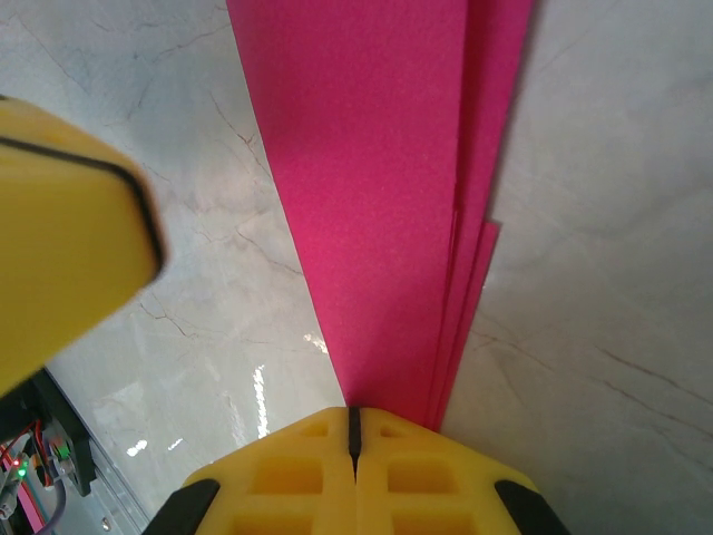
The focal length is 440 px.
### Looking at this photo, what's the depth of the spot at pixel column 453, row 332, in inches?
2.8 inches

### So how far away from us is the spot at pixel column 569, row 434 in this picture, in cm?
6.4 centimeters

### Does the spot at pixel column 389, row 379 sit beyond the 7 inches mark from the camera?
nope

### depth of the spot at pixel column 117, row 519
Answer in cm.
29.6 centimeters

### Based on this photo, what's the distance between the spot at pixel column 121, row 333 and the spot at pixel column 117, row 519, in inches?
7.6 inches

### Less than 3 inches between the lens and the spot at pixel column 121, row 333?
nope

